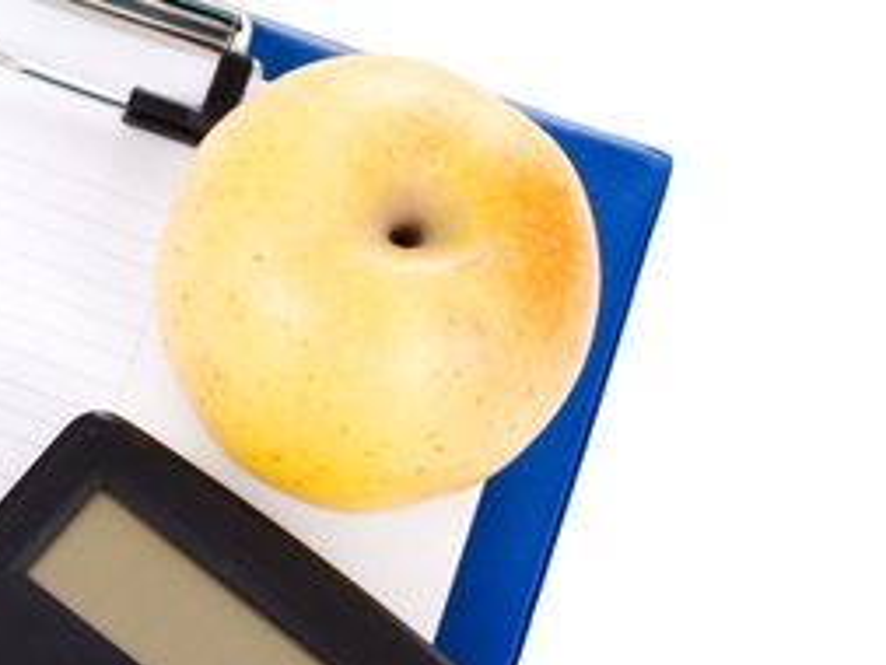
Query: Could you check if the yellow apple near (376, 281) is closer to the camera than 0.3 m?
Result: nope
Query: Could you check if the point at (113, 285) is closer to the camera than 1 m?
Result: yep
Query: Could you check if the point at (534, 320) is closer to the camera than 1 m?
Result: yep
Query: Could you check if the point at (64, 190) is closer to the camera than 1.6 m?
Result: yep
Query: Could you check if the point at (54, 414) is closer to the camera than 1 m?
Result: yep
